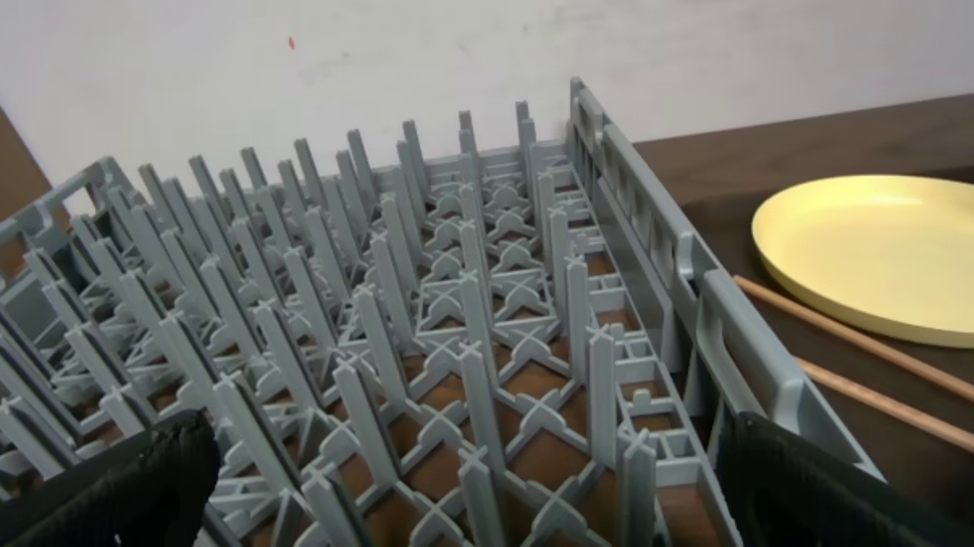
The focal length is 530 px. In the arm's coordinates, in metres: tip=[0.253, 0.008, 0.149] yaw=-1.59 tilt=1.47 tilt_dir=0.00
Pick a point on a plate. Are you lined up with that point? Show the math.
Plate: pixel (877, 247)
Where the gripper would land, going straight down: below the image
Gap right in the image ≈ 0.267 m
Gap up in the image ≈ 0.246 m
Image right, in the arm's axes = (cos(yaw), sin(yaw)) = (cos(-1.59), sin(-1.59)) = (-0.019, -1.000)
Image up, in the arm's axes = (-sin(yaw), cos(yaw)) = (1.000, -0.019)
Move = gap right × image right + gap up × image up = 0.267 × (-0.019, -1.000) + 0.246 × (1.000, -0.019) = (0.241, -0.272) m
Target = tip + move = (0.253, 0.008) + (0.241, -0.272) = (0.494, -0.264) m
Distance to move = √(0.241² + (-0.272)²) = 0.363 m
Lined up (within 0.02 m)? 0.363 ≥ 0.02, so no
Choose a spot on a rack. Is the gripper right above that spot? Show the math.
Rack: pixel (427, 321)
Where the gripper would land, going straight down: below the image
Gap right in the image ≈ -0.047 m
Gap up in the image ≈ 0.223 m
Image right, in the arm's axes = (cos(yaw), sin(yaw)) = (cos(-1.59), sin(-1.59)) = (-0.019, -1.000)
Image up, in the arm's axes = (-sin(yaw), cos(yaw)) = (1.000, -0.019)
Move = gap right × image right + gap up × image up = -0.047 × (-0.019, -1.000) + 0.223 × (1.000, -0.019) = (0.224, 0.043) m
Target = tip + move = (0.253, 0.008) + (0.224, 0.043) = (0.477, 0.051) m
Distance to move = √(0.224² + 0.043²) = 0.228 m
Lined up (within 0.02 m)? 0.228 ≥ 0.02, so no
